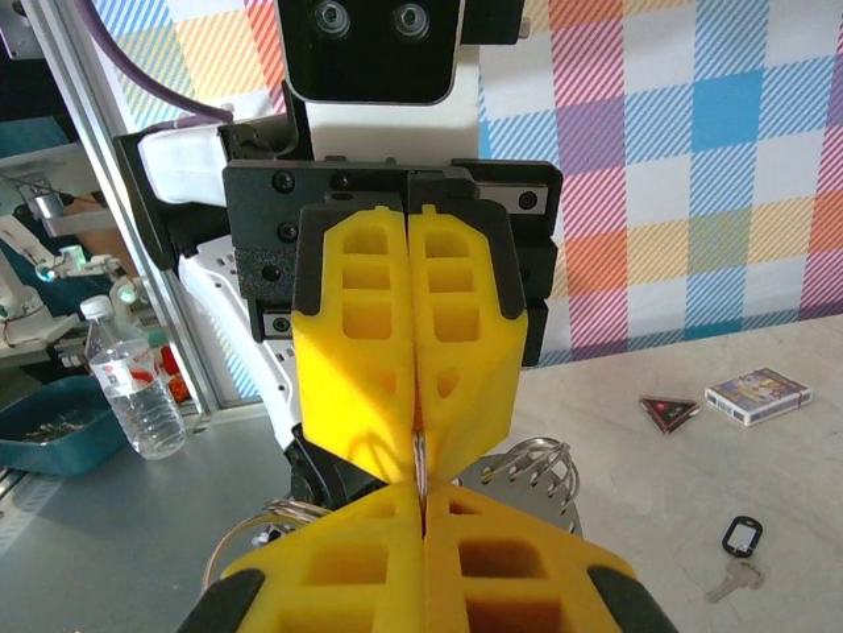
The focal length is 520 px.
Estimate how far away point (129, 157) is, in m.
0.412
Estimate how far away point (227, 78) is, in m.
0.626
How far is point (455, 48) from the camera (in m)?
0.126
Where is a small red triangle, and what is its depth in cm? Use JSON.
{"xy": [668, 412], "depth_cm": 59.1}
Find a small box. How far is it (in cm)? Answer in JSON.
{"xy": [756, 396], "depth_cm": 57.0}
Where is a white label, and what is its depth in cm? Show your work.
Location: (127, 376)
Edges: (122, 360), (132, 393)
Apparent size = √((132 − 122)² + (393 − 360)²) = 34 px
Actual size ≈ 4.4 cm
Distance from the camera = focal length × actual size ÷ apparent size = 520 × 4.4 ÷ 34 = 67.3 cm
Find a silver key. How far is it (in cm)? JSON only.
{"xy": [744, 574], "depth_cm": 41.1}
